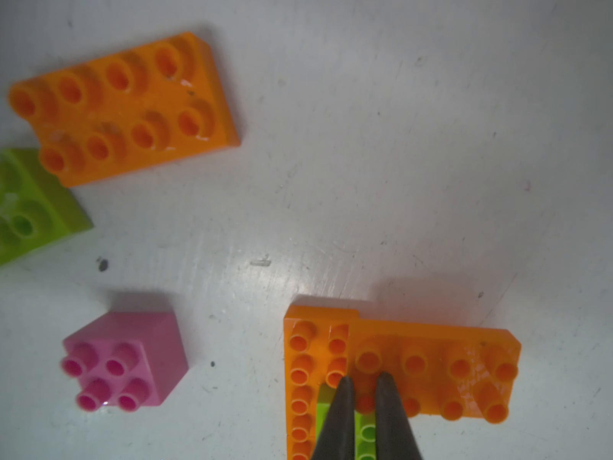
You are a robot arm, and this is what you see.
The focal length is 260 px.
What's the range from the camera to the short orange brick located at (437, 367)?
3.5 in
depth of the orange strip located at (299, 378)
4.2 in
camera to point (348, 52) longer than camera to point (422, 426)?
no
